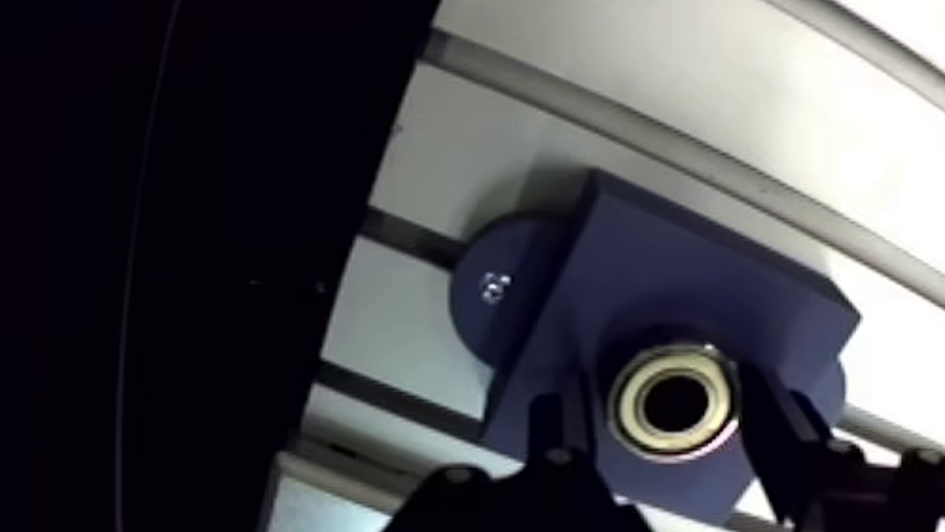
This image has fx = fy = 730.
(1) Does the shiny round bearing seen at (671, 396) surpass 5 centimeters in width?
Solution: Nope
